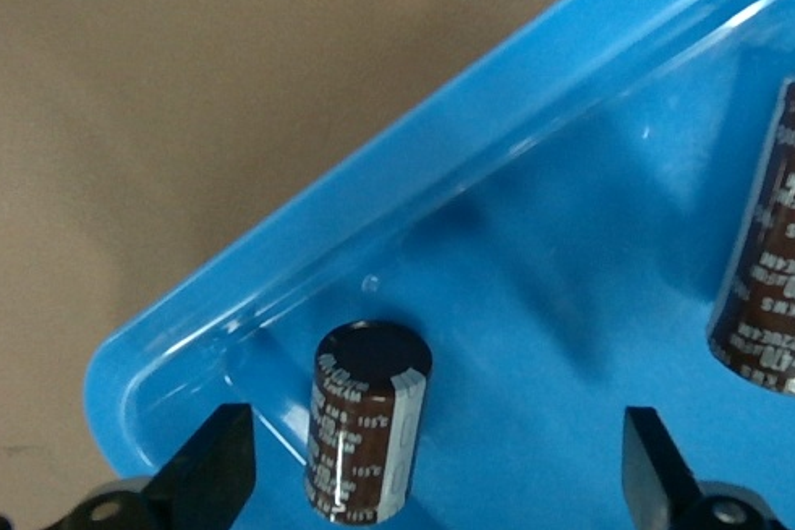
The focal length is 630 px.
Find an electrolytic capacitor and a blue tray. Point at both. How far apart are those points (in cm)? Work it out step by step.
Electrolytic capacitor: at (373, 365), depth ≈ 15.4 cm
Blue tray: at (543, 219), depth ≈ 15.4 cm
Difference in the image plane ≈ 5.5 cm
Depth difference = 15.4 - 15.4 = 0.0 cm
Total distance = √(difference in the image plane² + depth difference²) = √(5.5² + 0.0²) = 5.5 cm
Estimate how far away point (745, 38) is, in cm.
13.0
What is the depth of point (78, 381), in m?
0.206
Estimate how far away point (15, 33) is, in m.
0.161
